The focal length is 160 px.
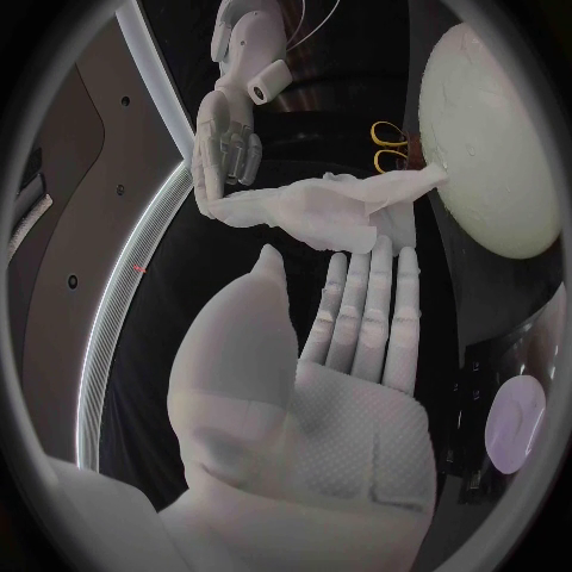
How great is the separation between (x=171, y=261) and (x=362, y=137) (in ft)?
4.407

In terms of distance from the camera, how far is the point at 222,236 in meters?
0.830

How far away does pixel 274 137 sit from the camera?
97.1 cm

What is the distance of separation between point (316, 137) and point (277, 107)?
1.002 feet

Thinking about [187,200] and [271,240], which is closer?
[271,240]

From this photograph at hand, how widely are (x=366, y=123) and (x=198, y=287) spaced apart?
1199 millimetres

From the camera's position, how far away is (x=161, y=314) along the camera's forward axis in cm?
74.8

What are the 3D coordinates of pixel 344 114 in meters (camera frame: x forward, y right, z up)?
(0.725, 0.341, 0.823)

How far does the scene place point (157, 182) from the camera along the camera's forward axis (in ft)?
2.970

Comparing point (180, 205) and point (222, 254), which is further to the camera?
point (180, 205)

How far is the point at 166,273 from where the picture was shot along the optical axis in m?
0.852

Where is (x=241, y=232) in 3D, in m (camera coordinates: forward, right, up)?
(0.804, -0.239, 0.227)

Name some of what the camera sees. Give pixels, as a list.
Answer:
- mask (315, 215)

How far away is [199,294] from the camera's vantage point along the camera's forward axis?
726mm

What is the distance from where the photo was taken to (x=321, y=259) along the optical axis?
643 mm

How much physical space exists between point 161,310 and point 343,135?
1.372 m

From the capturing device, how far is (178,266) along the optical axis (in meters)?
0.843

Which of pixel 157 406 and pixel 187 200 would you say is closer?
pixel 157 406
